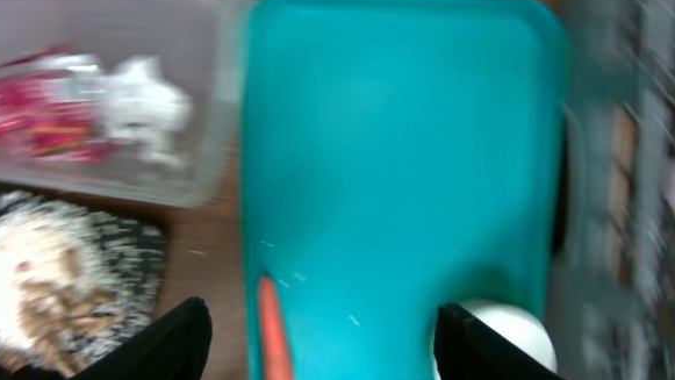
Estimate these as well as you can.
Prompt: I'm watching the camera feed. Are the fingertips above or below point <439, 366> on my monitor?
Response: above

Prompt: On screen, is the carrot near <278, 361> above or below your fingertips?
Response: below

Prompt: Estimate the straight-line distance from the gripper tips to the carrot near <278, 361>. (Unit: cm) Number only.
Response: 30.4

